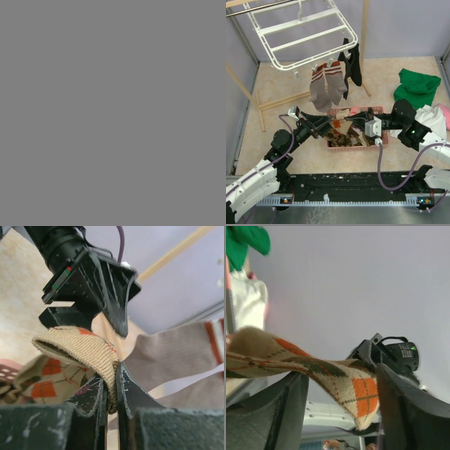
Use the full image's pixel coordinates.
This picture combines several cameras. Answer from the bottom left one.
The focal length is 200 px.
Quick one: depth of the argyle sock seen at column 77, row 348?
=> The argyle sock seen at column 77, row 348 sits about 11.8 cm away.
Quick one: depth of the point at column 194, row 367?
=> The point at column 194, row 367 sits about 29.6 cm away.
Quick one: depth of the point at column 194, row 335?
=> The point at column 194, row 335 sits about 29.1 cm away.
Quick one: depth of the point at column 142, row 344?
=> The point at column 142, row 344 sits about 32.9 cm away.
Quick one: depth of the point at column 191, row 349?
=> The point at column 191, row 349 sits about 29.4 cm away.
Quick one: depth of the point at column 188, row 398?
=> The point at column 188, row 398 sits about 29.0 cm away.
